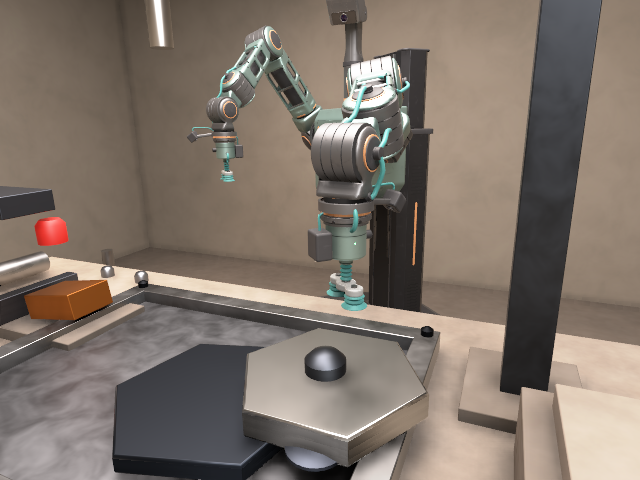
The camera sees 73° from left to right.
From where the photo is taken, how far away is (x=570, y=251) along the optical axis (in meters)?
2.286

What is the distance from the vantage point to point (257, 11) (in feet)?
8.633

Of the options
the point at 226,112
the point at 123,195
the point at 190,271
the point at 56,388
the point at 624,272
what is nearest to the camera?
the point at 56,388

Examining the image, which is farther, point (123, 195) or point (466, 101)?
point (123, 195)

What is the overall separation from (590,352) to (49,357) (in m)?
0.936

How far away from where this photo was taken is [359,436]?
0.464 metres

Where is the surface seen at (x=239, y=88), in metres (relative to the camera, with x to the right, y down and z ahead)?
(-0.218, -0.410, 1.176)

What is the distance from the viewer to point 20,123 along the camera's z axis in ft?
8.116

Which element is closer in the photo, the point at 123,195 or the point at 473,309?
the point at 473,309

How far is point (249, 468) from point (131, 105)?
3.242m

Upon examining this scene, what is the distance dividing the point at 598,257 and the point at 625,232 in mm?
171

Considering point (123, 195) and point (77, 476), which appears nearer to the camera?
point (77, 476)

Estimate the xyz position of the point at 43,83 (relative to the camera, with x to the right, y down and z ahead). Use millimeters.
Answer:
(-1638, -927, 2574)

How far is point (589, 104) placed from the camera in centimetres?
209.4

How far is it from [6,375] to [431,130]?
1202 millimetres

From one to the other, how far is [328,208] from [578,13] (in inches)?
13.71

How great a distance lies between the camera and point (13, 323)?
84.8 cm

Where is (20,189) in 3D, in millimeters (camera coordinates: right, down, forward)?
(-570, -96, 828)

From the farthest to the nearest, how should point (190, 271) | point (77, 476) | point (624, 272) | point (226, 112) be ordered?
point (190, 271), point (624, 272), point (226, 112), point (77, 476)

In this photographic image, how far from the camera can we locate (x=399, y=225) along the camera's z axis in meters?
1.404

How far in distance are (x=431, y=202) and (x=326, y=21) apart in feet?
3.930

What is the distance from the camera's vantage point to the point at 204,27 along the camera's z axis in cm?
279.7

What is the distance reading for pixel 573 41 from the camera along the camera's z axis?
0.486 metres
